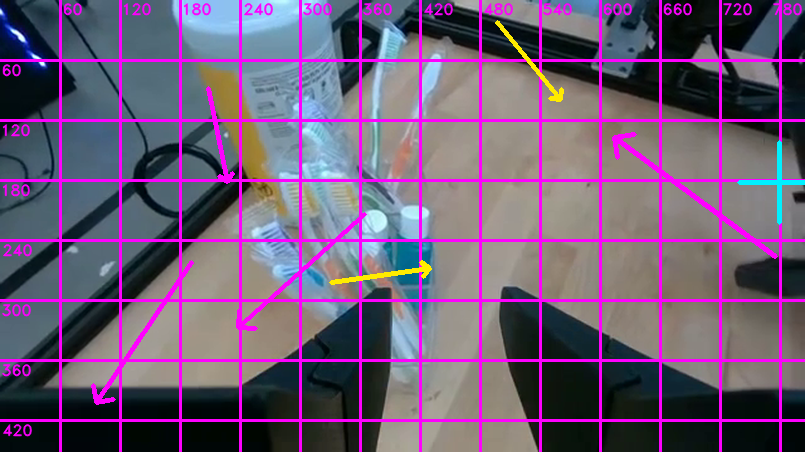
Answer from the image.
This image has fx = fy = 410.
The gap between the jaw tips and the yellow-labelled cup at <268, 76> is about 237 mm.
